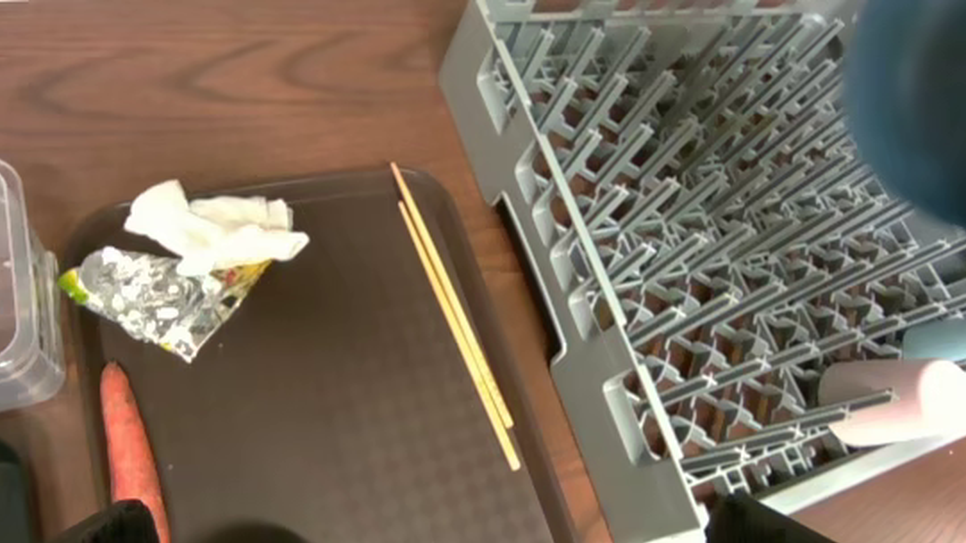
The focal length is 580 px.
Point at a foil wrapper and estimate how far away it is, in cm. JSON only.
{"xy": [168, 306], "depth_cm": 40.3}
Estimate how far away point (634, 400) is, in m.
0.43
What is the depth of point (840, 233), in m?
0.60
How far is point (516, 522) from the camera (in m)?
0.43
